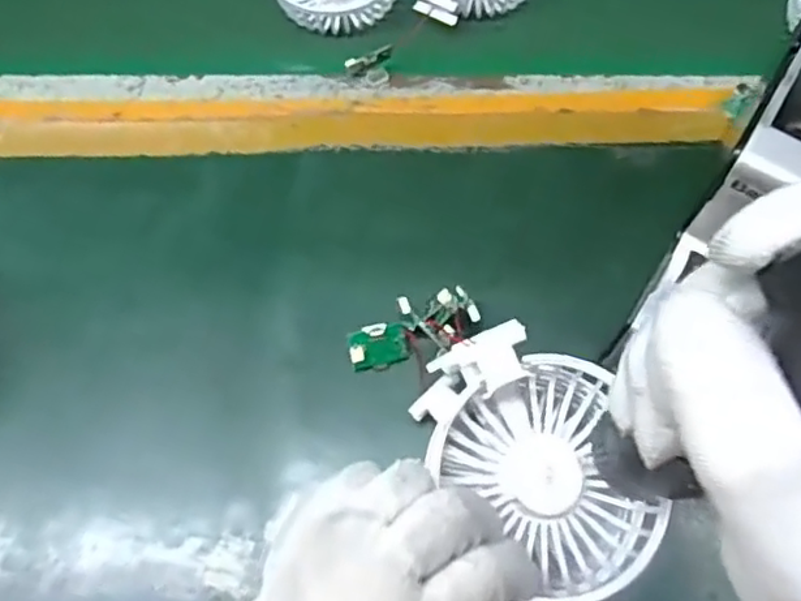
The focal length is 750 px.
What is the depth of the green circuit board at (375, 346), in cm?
39.9
